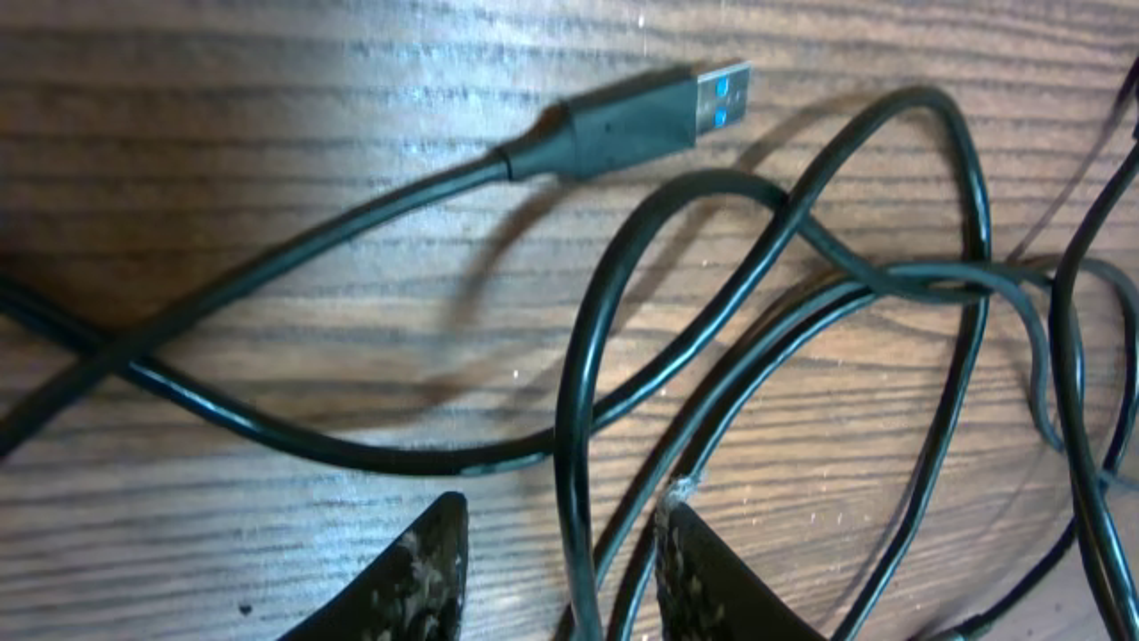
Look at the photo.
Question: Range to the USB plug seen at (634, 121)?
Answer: About 10.1 cm.

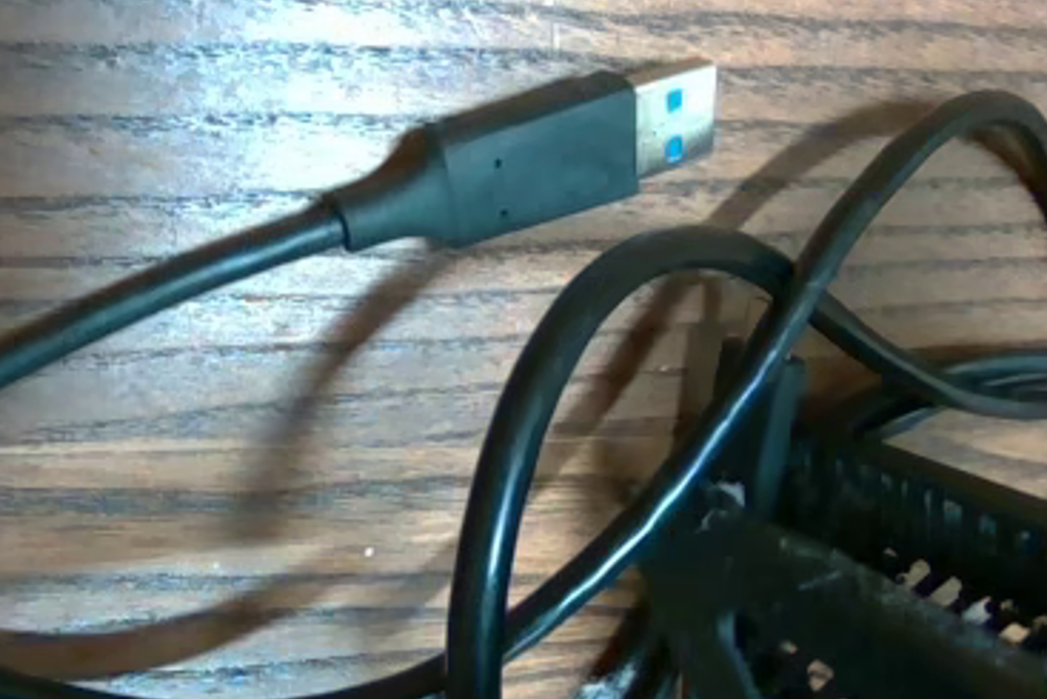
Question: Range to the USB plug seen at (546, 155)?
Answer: About 10.5 cm.

